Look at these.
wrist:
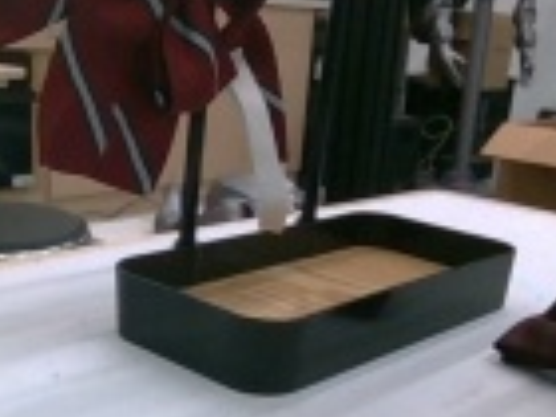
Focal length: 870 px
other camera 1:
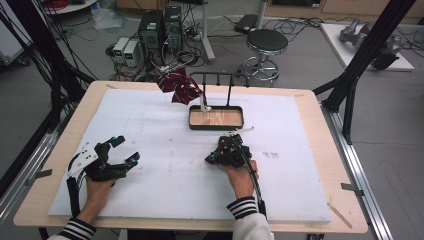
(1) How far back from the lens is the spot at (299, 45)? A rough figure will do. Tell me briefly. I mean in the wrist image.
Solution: About 12 ft from the camera.
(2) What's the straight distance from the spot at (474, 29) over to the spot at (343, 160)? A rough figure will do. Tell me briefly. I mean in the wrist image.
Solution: Looks like 6 ft.
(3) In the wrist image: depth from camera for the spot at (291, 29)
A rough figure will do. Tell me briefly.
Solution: Depth: 12 ft.
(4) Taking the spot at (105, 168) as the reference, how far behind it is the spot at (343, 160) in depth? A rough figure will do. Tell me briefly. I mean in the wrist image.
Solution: About 5 ft further away.
